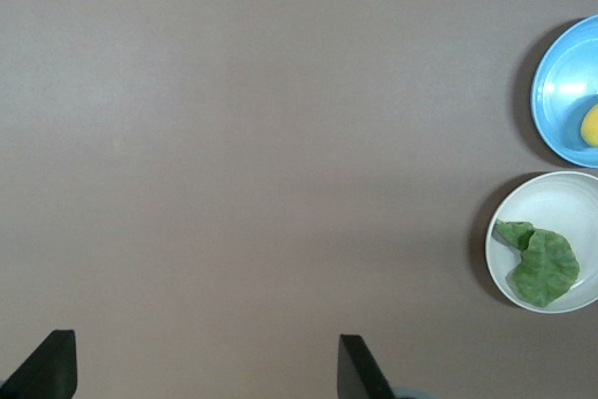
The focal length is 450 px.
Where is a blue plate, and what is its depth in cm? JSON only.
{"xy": [564, 78], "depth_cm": 58.3}
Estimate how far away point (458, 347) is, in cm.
64.5
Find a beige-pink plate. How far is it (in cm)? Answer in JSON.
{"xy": [568, 197], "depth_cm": 60.7}
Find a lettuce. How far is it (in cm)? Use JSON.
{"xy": [543, 263], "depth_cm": 58.2}
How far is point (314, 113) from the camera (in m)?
0.597
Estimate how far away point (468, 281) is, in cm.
63.1
